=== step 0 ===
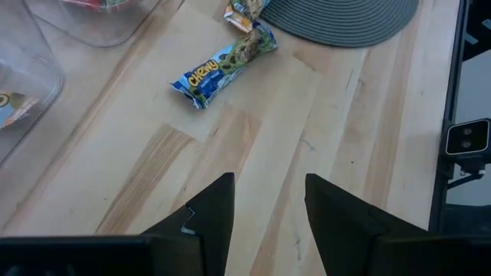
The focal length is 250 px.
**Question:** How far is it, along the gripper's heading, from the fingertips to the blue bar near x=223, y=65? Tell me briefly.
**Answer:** The blue bar near x=223, y=65: 0.156 m.

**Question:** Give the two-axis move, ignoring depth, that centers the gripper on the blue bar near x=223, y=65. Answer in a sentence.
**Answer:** Shift 0.034 m to the left and 0.041 m up.

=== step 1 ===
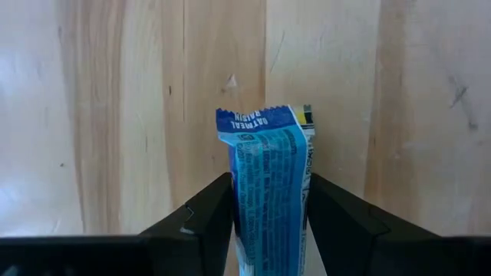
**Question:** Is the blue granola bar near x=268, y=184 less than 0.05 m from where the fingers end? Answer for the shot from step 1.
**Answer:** Yep.

